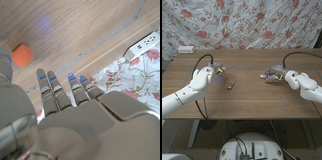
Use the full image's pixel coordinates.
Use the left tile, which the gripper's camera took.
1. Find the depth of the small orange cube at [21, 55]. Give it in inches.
approx. 5.8 inches
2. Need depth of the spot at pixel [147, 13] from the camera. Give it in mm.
approx. 334 millimeters
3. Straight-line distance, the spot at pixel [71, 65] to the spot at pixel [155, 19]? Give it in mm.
approx. 350 millimeters
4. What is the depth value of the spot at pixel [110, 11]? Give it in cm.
approx. 22.6 centimeters
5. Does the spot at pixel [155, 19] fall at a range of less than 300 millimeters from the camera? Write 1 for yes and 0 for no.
0
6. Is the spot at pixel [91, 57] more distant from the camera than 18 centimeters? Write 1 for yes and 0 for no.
1
